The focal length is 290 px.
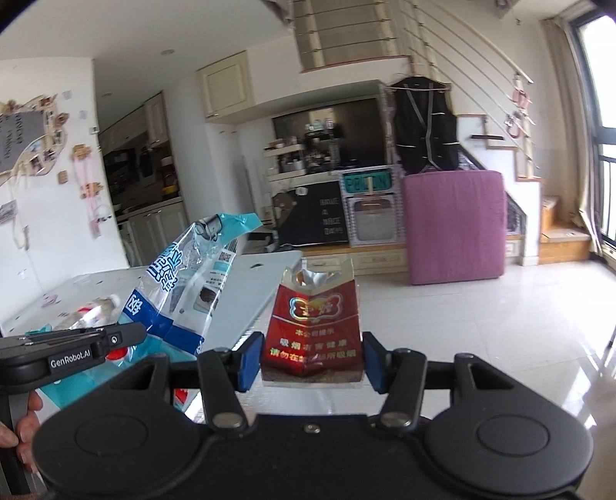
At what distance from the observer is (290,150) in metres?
2.123

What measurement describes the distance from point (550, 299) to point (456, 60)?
67.81 inches

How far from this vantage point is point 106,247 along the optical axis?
126.4 centimetres

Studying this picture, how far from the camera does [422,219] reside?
1.749 meters

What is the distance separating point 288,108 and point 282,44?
608 mm

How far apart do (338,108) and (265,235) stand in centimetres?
131.0

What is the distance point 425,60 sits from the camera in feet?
4.913

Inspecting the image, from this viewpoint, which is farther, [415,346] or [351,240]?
[351,240]

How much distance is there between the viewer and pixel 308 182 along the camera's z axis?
214.0 centimetres

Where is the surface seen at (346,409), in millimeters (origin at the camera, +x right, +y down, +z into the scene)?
(132, 592, 1098)

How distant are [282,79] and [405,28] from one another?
0.982 m

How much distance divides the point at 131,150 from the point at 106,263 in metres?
2.377

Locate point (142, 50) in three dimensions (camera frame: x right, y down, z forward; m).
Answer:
(-1.094, -1.380, 1.172)

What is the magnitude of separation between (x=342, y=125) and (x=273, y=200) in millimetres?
872

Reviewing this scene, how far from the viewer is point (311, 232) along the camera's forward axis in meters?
2.290

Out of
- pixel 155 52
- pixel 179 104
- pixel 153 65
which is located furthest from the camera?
pixel 179 104

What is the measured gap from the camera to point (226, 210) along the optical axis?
2.334 m

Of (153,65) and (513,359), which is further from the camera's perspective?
(153,65)

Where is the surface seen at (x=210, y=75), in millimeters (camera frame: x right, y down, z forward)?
(-849, -1561, 1837)

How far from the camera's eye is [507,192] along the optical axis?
5.538 ft

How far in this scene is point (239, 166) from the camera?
2.499 meters

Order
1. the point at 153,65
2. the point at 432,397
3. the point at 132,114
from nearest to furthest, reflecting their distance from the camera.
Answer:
the point at 432,397 < the point at 153,65 < the point at 132,114

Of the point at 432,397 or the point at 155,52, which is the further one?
the point at 155,52
